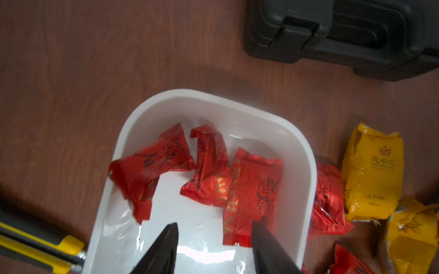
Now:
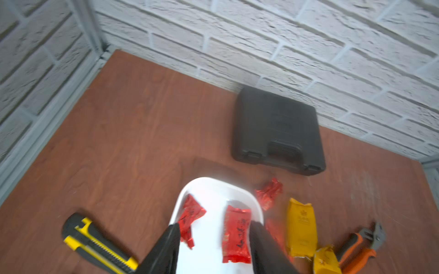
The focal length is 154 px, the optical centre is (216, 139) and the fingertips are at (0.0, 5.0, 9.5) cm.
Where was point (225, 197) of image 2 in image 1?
[232, 131]
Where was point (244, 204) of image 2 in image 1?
[270, 150]
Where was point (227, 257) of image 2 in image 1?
[234, 236]
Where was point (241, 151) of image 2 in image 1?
[268, 20]
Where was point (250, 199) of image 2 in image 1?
[289, 137]
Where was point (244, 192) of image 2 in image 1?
[278, 121]
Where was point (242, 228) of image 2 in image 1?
[267, 196]
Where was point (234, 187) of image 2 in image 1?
[253, 111]
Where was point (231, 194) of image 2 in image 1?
[244, 126]
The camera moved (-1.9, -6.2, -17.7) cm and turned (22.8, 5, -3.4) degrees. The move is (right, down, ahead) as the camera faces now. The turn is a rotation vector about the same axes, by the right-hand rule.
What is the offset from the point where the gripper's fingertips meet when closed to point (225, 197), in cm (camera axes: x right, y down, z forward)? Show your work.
Match in image 1: (232, 131)
Lens distortion: small
Corrected for the turn = (232, 131) rotated by (-22.8, -5, 3.4) degrees = (217, 195)
Parallax in x = 217 - 225 = -8 px, too small to triangulate
Depth by eye ≈ 35.2 cm
Right of the camera ≈ 2.1 cm
Down from the camera ≈ 12.5 cm
From the fingertips = (right, down, depth) - fingertips = (2.1, 12.5, 35.2) - (0.0, 5.0, 9.5) = (2.1, 7.5, 25.7) cm
Is that point where the fingertips would close? no
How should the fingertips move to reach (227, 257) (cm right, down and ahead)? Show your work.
Match in image 1: (234, 236)
Lens distortion: small
Corrected for the turn = (234, 236) rotated by (-22.8, -5, 3.4) degrees = (215, 359)
Parallax in y = 359 - 257 = 102 px
Pixels from centre = 359 - 139 = 220 px
Depth = (focal length * move down - pixels from centre * move ahead) / parallax = (154 * (-6.2) - 220 * (-17.7)) / 102 = (-954.8 - (-3894)) / 102 = 2939.2 / 102 = 28.8 cm
Right of the camera ≈ 2.1 cm
Down from the camera ≈ 20.7 cm
From the fingertips = (right, down, depth) - fingertips = (2.1, 20.7, 28.8) - (0.0, 5.0, 9.5) = (2.1, 15.7, 19.3) cm
Is that point where the fingertips would close? no
